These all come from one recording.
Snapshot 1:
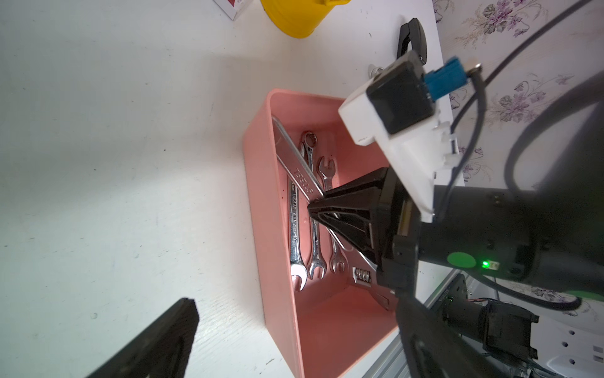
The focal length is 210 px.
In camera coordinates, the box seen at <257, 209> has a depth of 21 cm.
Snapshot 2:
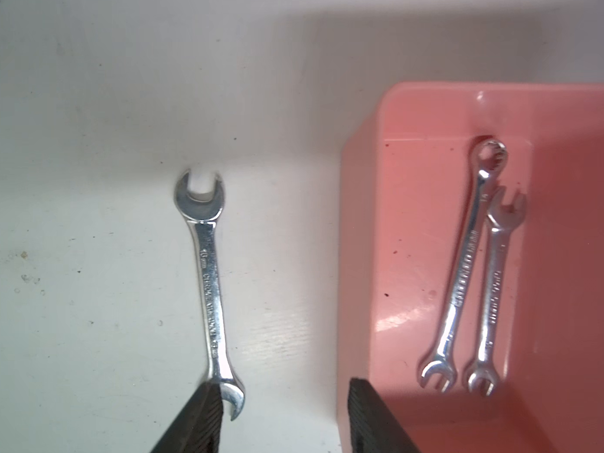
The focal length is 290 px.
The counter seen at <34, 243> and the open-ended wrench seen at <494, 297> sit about 33 cm from each other.
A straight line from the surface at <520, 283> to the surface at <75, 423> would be 35 cm long.
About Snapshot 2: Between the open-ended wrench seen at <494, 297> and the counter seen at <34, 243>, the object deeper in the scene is the open-ended wrench.
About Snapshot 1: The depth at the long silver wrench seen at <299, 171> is 21 cm.
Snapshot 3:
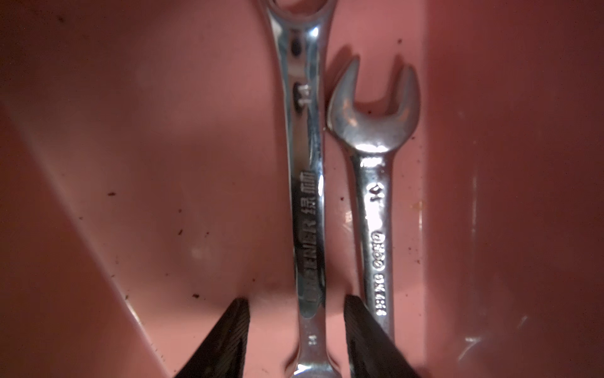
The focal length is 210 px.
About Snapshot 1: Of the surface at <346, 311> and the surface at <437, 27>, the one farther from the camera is the surface at <437, 27>.
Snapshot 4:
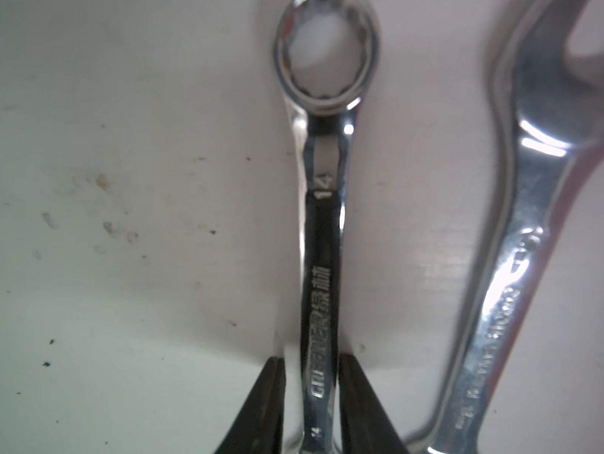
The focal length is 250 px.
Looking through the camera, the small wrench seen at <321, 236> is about 7 cm away.
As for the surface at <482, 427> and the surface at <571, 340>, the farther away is the surface at <482, 427>.
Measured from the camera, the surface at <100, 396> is 12 cm away.
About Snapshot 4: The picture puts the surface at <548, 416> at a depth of 9 cm.
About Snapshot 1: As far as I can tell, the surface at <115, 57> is 18 cm from the camera.
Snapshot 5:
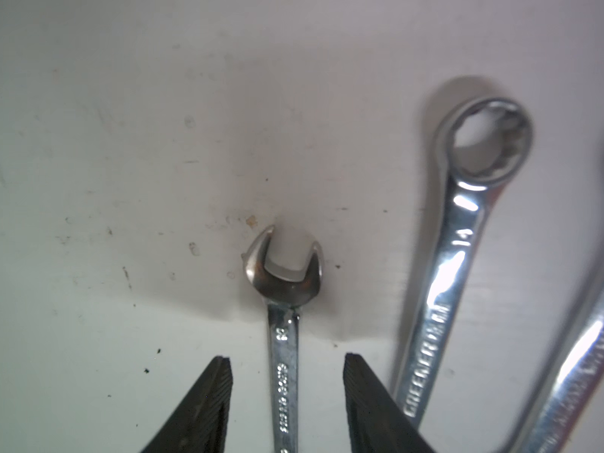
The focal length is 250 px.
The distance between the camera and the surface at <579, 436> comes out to 11 cm.
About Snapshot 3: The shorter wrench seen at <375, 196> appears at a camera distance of 8 cm.
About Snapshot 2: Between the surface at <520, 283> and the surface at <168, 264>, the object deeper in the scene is the surface at <520, 283>.
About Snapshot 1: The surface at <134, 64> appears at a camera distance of 19 cm.
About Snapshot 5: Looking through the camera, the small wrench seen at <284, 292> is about 9 cm away.
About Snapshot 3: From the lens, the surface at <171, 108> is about 7 cm away.
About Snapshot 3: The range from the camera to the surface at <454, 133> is 7 cm.
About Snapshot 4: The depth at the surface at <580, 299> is 7 cm.
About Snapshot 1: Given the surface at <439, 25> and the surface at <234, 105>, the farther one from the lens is the surface at <439, 25>.
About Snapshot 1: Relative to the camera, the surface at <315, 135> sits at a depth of 28 cm.
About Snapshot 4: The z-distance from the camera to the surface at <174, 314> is 9 cm.
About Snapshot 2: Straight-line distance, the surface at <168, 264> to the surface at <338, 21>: 19 cm.
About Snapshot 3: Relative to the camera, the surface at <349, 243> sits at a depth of 9 cm.
